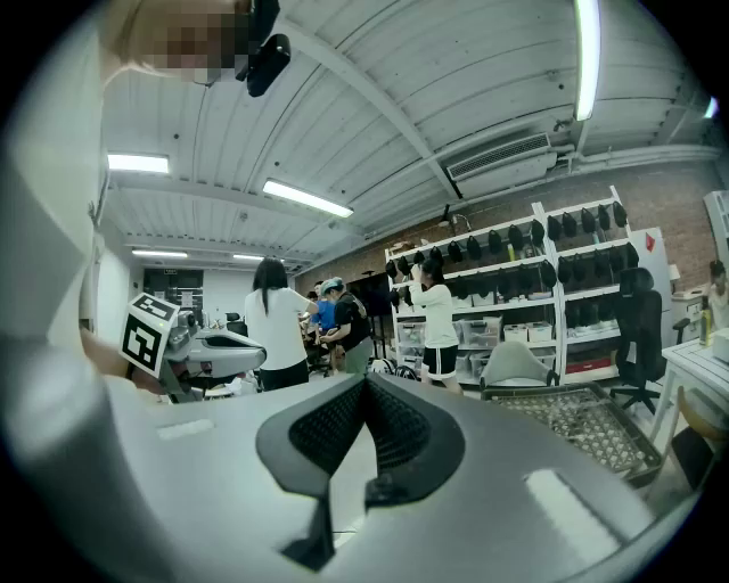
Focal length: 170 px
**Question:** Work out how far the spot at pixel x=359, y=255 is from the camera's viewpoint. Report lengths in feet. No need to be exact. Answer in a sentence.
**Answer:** The camera is separated from the spot at pixel x=359, y=255 by 12 feet.

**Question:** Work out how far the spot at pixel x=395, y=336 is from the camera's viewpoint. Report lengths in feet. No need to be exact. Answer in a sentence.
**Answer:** The camera is separated from the spot at pixel x=395, y=336 by 8 feet.

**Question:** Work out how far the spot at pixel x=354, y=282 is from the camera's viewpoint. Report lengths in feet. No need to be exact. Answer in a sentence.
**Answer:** The camera is separated from the spot at pixel x=354, y=282 by 10 feet.

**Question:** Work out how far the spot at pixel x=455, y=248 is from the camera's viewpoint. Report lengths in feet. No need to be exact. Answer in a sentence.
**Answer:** The camera is separated from the spot at pixel x=455, y=248 by 6 feet.

